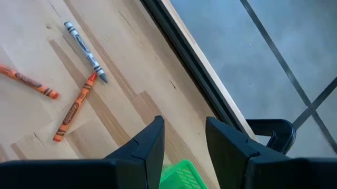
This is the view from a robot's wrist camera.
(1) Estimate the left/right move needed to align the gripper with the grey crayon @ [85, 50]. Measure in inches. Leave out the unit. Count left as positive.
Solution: 4.8
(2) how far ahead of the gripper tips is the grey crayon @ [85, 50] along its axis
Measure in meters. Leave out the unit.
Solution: 0.129
